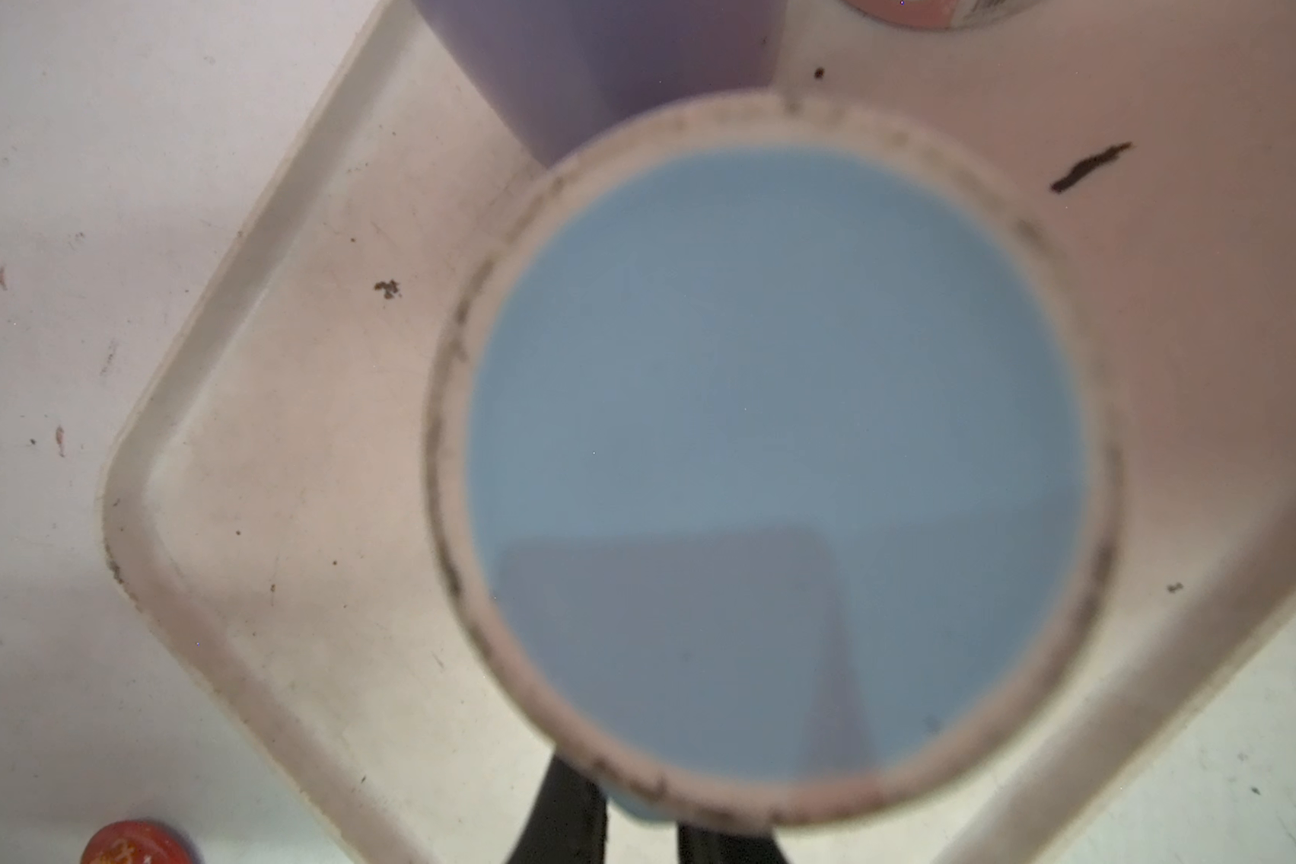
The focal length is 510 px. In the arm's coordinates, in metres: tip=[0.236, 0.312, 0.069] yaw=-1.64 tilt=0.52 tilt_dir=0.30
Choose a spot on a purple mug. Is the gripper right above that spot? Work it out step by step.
Purple mug: pixel (597, 18)
Going straight down, the gripper lands at: (668, 595)
Offset right in the picture ≈ -0.003 m
Offset up in the picture ≈ 0.111 m
Picture right, in the arm's axes = (cos(yaw), sin(yaw)) = (cos(-1.64), sin(-1.64)) = (-0.069, -0.998)
Picture up, in the arm's axes = (-sin(yaw), cos(yaw)) = (0.998, -0.069)
Move = offset right × picture right + offset up × picture up = -0.003 × (-0.069, -0.998) + 0.111 × (0.998, -0.069) = (0.111, -0.005) m
New position = tip + move = (0.236, 0.312) + (0.111, -0.005) = (0.347, 0.307) m
Length of the move = √(0.111² + (-0.005)²) = 0.111 m
Lined up (within 0.02 m)? 0.111 ≥ 0.02, so no
